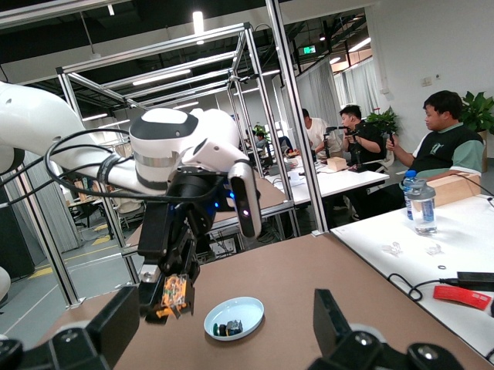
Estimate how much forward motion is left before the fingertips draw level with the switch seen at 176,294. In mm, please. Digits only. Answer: 244
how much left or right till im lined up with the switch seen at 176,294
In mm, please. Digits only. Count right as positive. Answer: -89
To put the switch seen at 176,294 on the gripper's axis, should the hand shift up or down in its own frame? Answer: down
